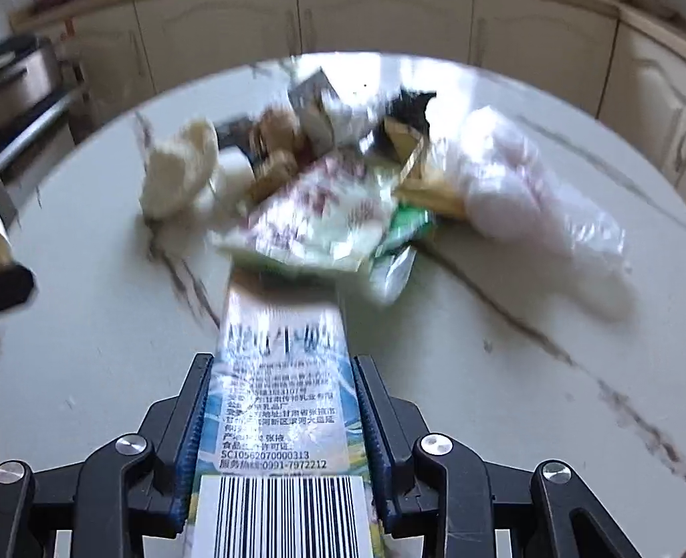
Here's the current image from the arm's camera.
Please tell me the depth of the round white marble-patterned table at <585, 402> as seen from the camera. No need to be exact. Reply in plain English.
The depth is 0.16 m.
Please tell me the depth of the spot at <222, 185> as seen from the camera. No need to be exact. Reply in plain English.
The depth is 0.24 m.
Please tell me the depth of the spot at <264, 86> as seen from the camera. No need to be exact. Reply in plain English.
The depth is 0.38 m.
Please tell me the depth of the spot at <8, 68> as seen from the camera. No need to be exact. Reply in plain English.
The depth is 0.54 m.
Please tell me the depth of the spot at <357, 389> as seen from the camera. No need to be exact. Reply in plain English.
The depth is 0.11 m.
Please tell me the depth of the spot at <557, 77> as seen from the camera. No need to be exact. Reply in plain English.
The depth is 0.90 m.
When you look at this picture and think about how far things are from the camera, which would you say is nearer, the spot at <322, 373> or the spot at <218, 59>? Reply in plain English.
That would be the spot at <322, 373>.
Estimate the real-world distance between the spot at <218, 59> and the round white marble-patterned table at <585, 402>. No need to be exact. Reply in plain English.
~1.02 m
